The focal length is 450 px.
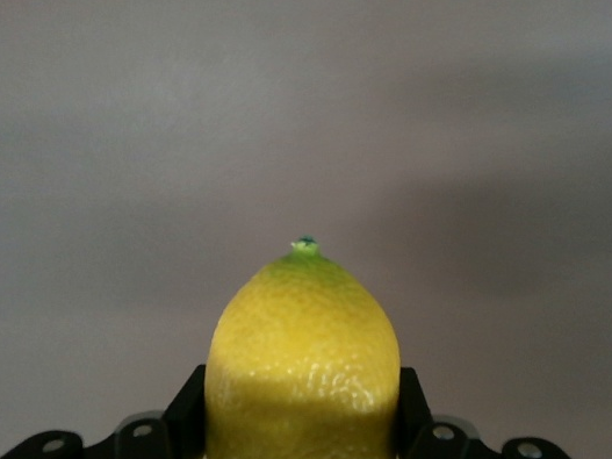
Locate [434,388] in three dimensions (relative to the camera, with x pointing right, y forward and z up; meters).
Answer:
(0.102, 0.348, -0.125)

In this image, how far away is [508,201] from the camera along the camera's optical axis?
30.3 cm

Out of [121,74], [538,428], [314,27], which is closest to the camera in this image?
[314,27]

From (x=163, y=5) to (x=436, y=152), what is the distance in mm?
206

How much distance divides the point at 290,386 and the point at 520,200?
0.248 m

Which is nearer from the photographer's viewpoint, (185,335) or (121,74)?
(121,74)

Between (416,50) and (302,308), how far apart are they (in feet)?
0.735

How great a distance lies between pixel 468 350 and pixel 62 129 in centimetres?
34.3

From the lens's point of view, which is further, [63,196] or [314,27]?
[63,196]

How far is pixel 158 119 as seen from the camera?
32.3cm

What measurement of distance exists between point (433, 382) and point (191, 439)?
261mm

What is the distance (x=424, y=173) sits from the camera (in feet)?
1.004

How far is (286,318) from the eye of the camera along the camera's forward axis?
0.123 m

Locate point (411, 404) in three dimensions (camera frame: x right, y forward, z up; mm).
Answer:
(31, 129, -51)

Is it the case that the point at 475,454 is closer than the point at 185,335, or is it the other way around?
the point at 475,454

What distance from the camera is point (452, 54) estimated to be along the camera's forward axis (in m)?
0.283

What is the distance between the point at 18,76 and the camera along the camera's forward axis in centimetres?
32.9

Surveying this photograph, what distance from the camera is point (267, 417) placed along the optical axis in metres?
0.116

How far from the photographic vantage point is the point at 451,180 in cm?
30.5

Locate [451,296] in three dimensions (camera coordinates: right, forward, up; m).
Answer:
(0.107, 0.327, -0.050)

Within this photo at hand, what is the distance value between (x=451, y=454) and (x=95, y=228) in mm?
322

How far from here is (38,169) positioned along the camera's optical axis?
347 millimetres

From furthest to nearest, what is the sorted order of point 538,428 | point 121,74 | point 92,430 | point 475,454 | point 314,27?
point 92,430
point 538,428
point 121,74
point 314,27
point 475,454
